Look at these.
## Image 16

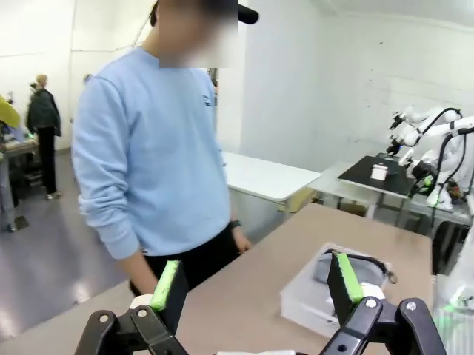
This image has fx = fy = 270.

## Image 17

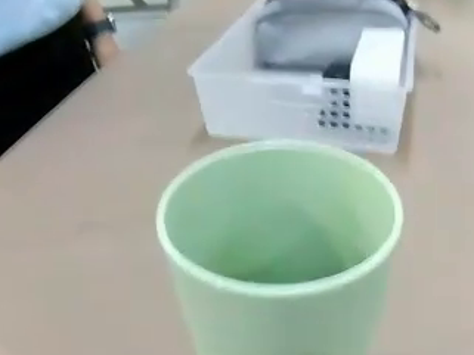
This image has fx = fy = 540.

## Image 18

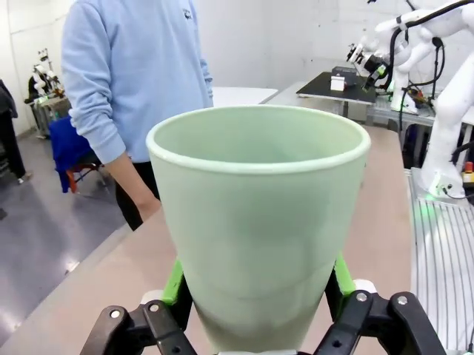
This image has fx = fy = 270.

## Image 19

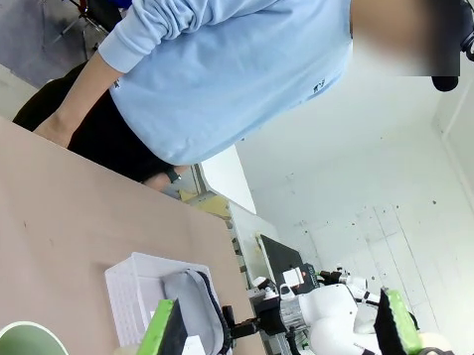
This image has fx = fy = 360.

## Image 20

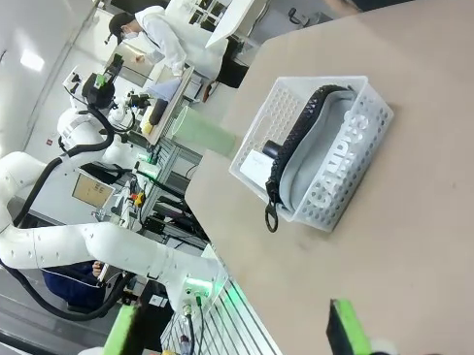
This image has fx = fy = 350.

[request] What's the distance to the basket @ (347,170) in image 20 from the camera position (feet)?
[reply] 1.5
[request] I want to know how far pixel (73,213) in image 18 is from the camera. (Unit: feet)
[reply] 6.8
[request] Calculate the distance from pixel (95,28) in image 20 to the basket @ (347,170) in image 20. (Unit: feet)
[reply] 18.0
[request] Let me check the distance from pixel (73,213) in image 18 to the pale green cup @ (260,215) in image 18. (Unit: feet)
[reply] 8.2
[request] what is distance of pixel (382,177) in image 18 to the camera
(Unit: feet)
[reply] 2.3
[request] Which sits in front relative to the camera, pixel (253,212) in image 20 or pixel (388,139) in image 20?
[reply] pixel (388,139) in image 20
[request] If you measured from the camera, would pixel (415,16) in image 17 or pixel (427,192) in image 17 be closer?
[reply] pixel (427,192) in image 17
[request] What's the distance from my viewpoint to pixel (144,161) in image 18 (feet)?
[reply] 2.4
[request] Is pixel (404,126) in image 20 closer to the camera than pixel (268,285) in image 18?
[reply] no
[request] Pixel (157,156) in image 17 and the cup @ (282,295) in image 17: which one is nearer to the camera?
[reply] cup @ (282,295) in image 17
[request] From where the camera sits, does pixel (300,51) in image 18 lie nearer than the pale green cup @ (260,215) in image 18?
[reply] no
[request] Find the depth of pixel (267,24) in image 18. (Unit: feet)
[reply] 9.5
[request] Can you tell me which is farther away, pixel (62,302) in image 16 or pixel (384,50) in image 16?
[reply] pixel (384,50) in image 16
